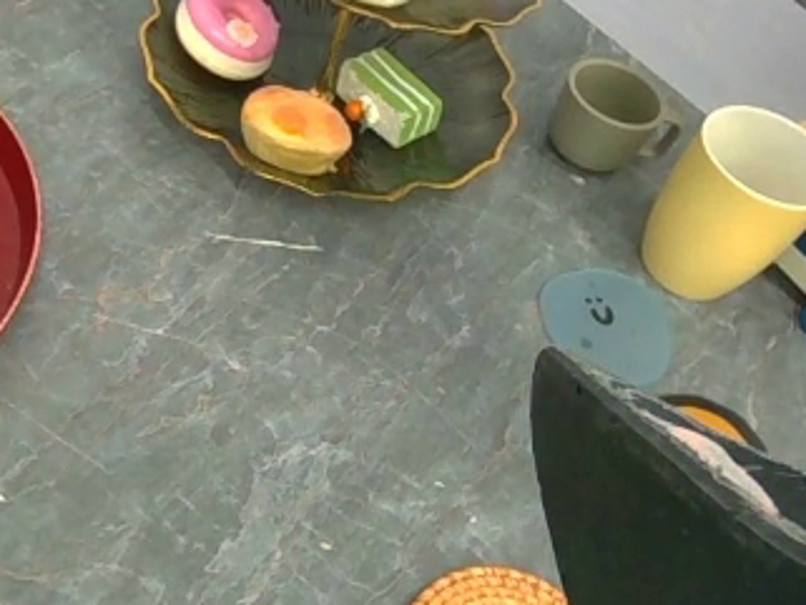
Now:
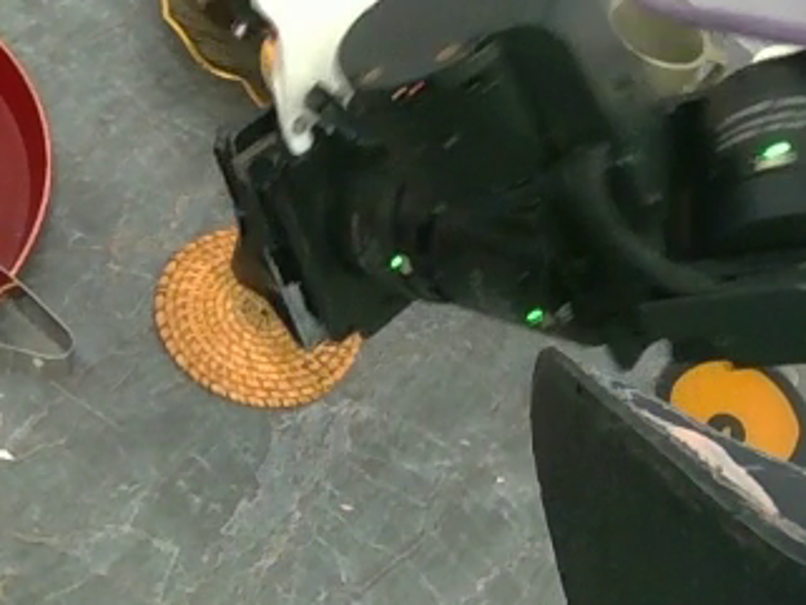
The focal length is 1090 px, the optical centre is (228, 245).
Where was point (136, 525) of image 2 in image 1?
[123, 564]
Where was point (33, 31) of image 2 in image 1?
[24, 93]
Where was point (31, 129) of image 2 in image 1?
[21, 185]
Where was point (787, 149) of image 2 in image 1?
moved
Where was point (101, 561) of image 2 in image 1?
[89, 598]
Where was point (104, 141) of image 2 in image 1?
[91, 197]
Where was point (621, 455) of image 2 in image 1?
on the gripper
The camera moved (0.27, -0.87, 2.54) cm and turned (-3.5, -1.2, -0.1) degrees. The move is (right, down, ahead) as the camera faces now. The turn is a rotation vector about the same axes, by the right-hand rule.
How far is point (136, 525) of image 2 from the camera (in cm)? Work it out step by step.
Same point in image 1: (123, 564)
Lens distortion: small
With the camera's turn undone = (123, 564) rotated by (3.5, 1.2, 0.1) degrees = (147, 492)
Disparity in y = 492 - 525 = -33 px
Pixels from centre = 492 - 245 = 247 px
Depth = (focal length * move down - pixels from centre * move ahead) / disparity = (1090 * (-0.87) - 247 * 2.54) / (-33) = (-948.3 - 627.38) / (-33) = -1575.68 / (-33) = 47.7 cm
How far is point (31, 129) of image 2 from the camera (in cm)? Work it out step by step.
Same point in image 1: (21, 185)
Lens distortion: small
With the camera's turn undone = (21, 185) rotated by (3.5, 1.2, 0.1) degrees = (44, 118)
Disparity in x = 44 - 31 = 13 px
Pixels from centre = 44 - 228 = -184 px
Depth = (focal length * move right - pixels from centre * move ahead) / disparity = (1090 * 0.27 - (-184) * 2.54) / 13 = (294.3 - (-467.36)) / 13 = 761.66 / 13 = 58.6 cm
